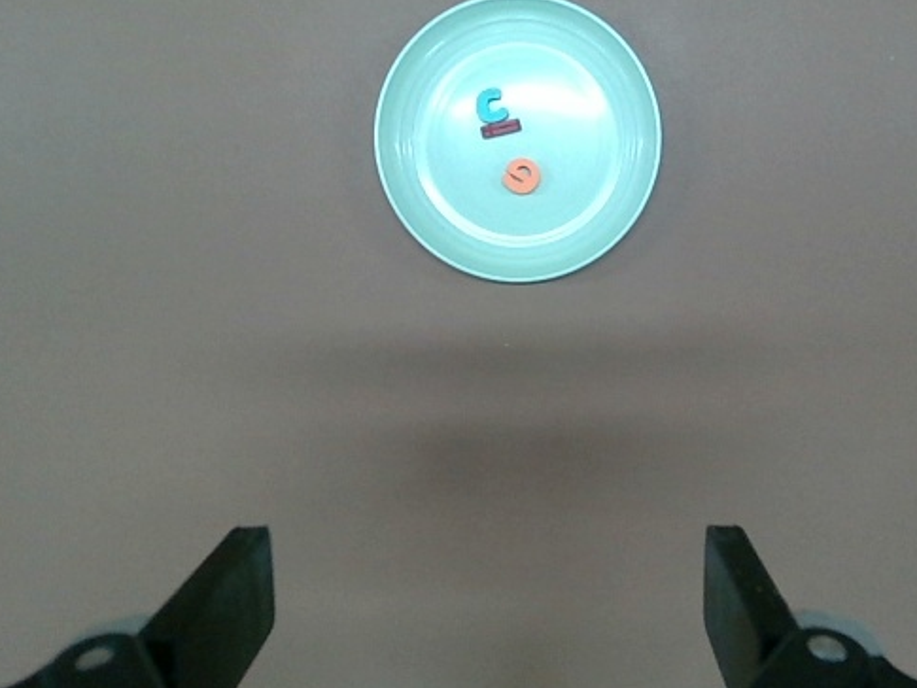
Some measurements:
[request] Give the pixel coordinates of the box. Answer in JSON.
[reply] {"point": null}
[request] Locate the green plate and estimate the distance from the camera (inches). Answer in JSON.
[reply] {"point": [422, 205], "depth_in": 21}
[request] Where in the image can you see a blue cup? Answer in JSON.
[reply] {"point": null}
